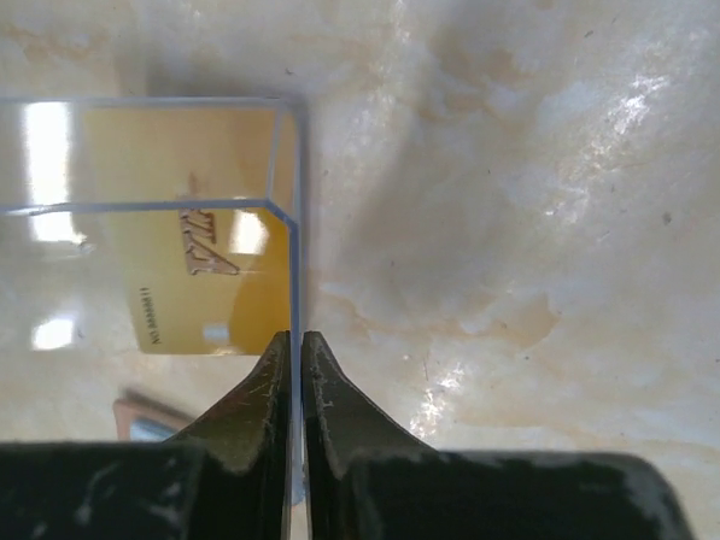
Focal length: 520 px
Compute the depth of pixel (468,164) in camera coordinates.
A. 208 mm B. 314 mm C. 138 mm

C.

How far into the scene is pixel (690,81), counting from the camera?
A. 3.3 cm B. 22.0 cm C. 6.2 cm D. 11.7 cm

D.

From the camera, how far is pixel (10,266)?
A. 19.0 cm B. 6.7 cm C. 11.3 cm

A.

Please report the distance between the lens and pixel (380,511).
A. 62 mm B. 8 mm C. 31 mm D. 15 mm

C.

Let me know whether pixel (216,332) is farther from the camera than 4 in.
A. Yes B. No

A.

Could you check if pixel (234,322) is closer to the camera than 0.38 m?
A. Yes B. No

A.

